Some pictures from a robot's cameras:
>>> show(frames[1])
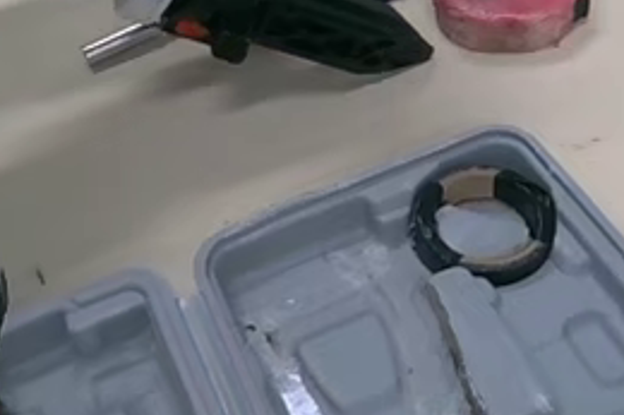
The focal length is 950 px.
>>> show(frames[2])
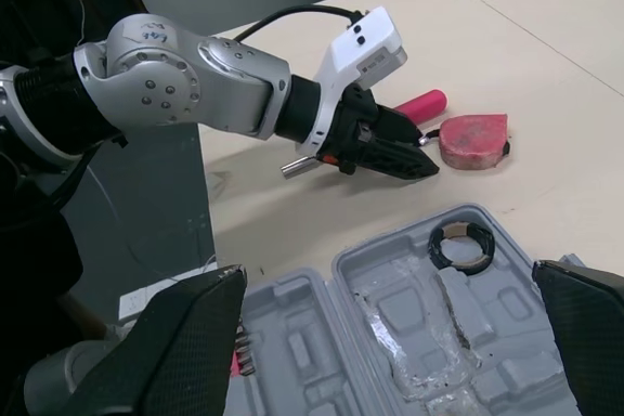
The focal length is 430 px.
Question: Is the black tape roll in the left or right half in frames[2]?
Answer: Right.

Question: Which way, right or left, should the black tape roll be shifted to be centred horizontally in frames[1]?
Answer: Left.

